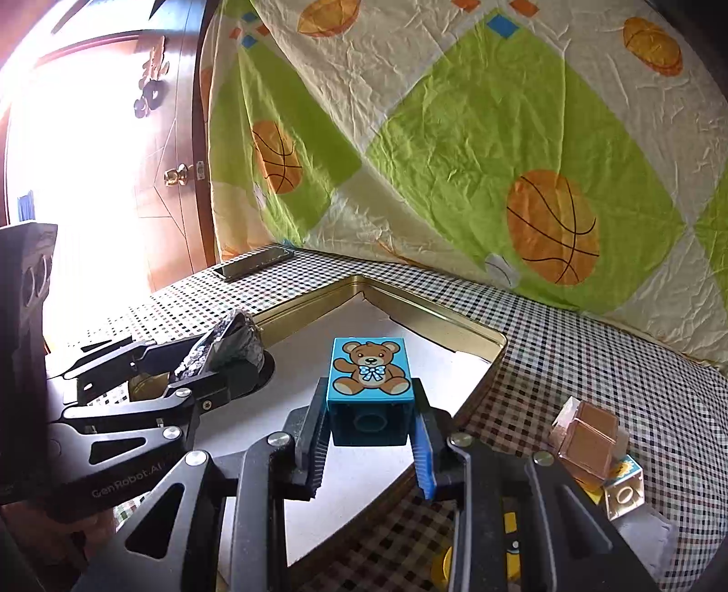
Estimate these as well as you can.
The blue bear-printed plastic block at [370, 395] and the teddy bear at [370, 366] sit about 1.5cm from each other.
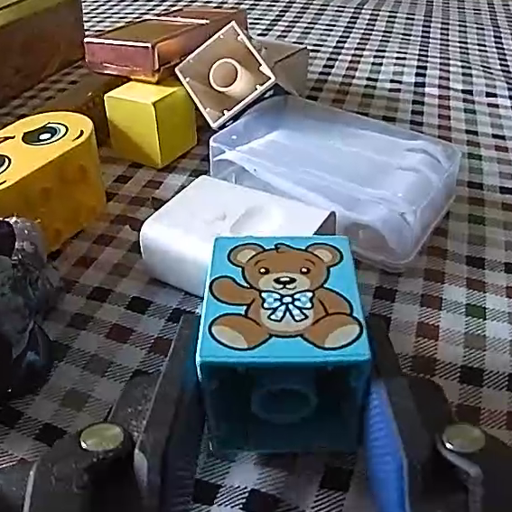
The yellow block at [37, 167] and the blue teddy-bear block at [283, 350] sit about 10.1cm from each other.
